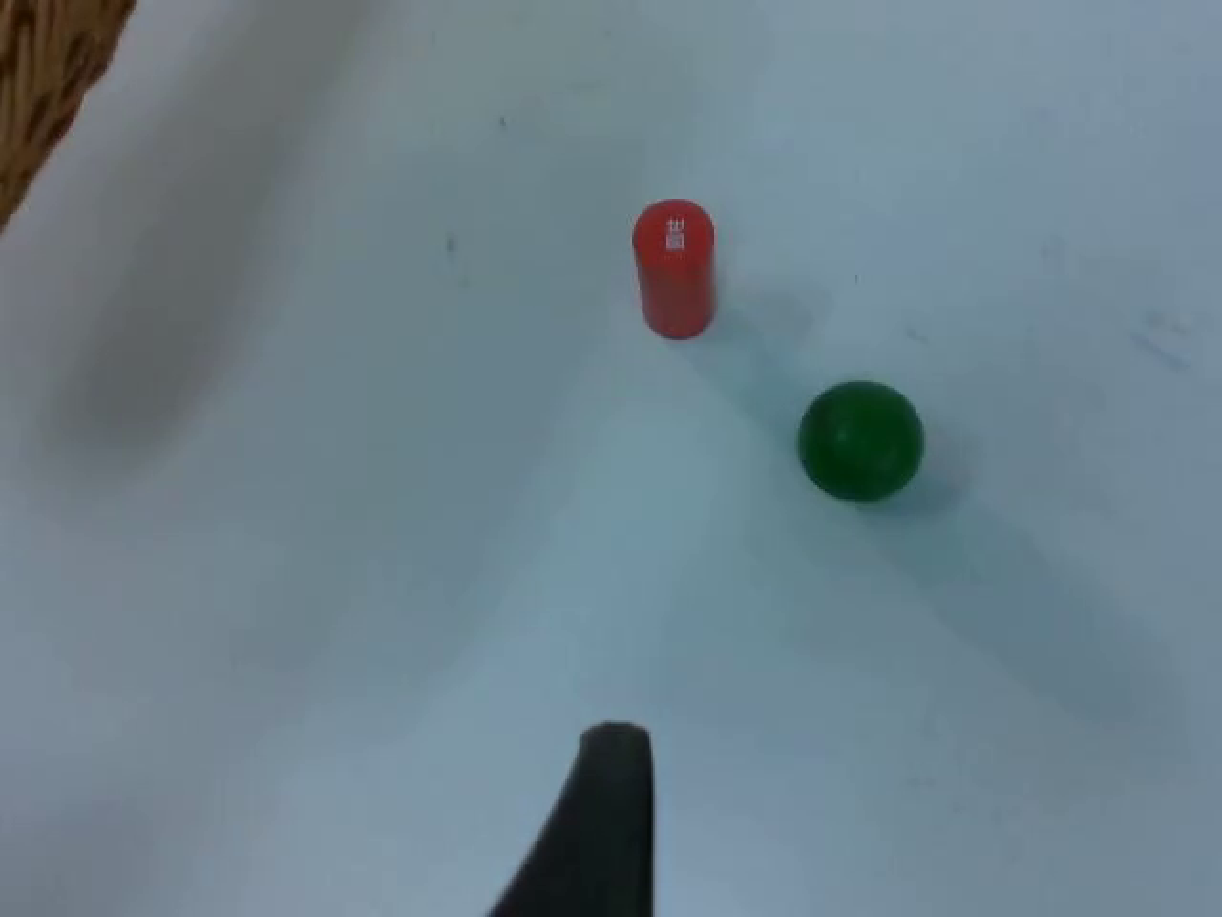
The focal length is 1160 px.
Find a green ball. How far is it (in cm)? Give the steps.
Position in the image: (860, 434)
Opposite edges: (799, 441), (923, 441)
Size in the image = 923 - 799 = 124 px
Real size: about 4.3 cm
Depth = focal length * real size / size in the image = 1160 * 4.3 / 124 = 40.2 cm
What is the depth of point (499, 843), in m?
0.42
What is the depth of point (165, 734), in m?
0.44
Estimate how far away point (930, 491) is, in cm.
44.2
